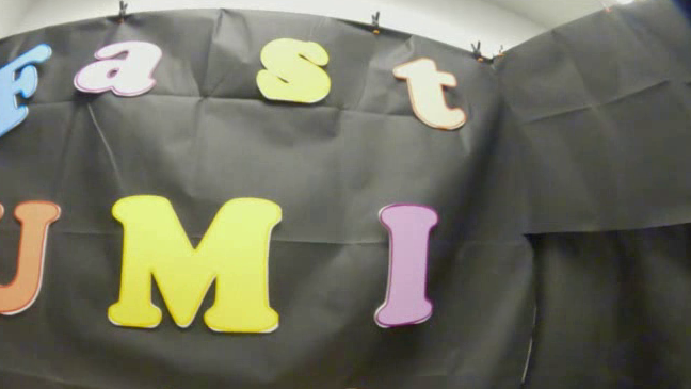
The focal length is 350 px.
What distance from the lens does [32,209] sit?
1.693 feet

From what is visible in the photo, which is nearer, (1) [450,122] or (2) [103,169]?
(2) [103,169]

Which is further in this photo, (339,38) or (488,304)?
(339,38)

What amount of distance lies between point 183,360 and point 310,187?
50.5 centimetres

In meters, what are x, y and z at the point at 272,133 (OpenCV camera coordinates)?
(-0.167, -0.169, 0.799)

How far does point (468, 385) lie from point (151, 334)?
81.1 cm

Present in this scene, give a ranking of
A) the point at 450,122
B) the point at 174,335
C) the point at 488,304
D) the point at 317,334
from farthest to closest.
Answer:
the point at 450,122 > the point at 488,304 > the point at 317,334 > the point at 174,335

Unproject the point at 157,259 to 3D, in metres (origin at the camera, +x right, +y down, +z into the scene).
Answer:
(-0.369, 0.138, 0.588)

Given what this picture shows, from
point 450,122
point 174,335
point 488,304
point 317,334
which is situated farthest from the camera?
point 450,122

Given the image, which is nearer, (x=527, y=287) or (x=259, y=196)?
(x=259, y=196)

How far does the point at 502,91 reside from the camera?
1144mm

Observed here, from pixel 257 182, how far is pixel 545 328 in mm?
915

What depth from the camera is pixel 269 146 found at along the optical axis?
78.1cm

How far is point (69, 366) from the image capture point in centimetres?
44.0

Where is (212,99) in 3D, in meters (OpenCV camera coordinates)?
(-0.312, -0.282, 0.783)

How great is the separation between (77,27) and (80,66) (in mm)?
203

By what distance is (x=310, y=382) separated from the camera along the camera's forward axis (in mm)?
618

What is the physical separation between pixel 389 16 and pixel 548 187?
867 millimetres

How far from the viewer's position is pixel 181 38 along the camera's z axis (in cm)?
82.9

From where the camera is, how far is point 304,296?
2.209 ft

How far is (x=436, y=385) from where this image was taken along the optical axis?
73.4cm

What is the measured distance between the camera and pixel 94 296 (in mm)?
514

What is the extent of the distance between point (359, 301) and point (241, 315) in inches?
10.13
